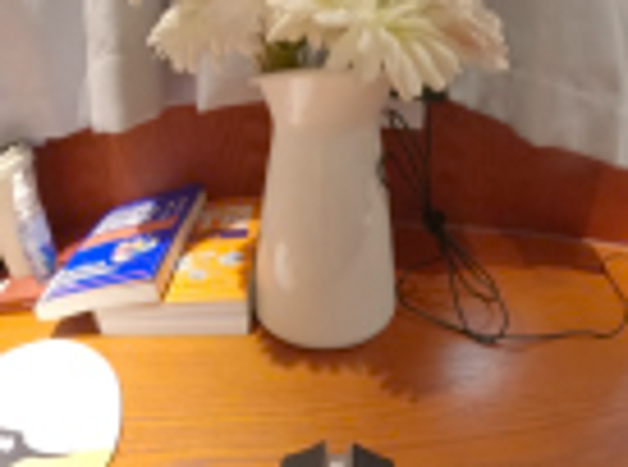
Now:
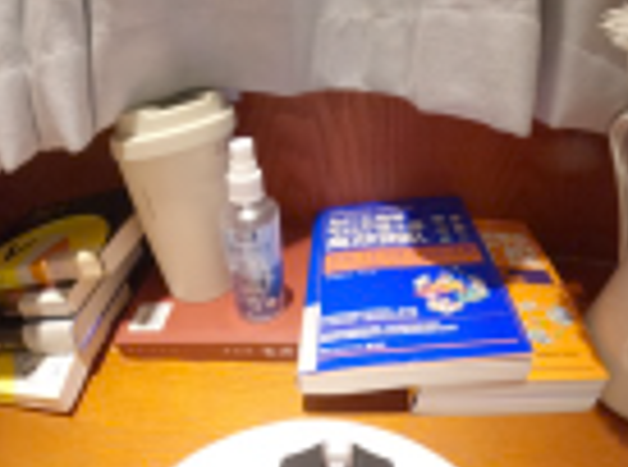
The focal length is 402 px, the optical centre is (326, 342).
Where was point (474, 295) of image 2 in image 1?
[146, 247]
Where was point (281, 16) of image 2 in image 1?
[51, 88]
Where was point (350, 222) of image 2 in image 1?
[118, 213]
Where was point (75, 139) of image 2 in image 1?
out of view
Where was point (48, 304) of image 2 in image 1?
out of view
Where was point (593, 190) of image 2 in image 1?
hidden
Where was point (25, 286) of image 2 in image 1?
out of view
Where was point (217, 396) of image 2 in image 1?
[15, 332]
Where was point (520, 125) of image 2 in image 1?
[115, 127]
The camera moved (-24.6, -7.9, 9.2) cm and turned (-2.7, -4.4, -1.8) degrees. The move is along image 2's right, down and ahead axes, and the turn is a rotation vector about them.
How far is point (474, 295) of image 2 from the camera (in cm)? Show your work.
Match in image 1: (146, 247)
Lens distortion: too large to triangulate
Depth: about 26.6 cm
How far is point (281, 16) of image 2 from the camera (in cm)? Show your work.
Match in image 1: (51, 88)
Lens distortion: too large to triangulate
Depth: about 20.9 cm
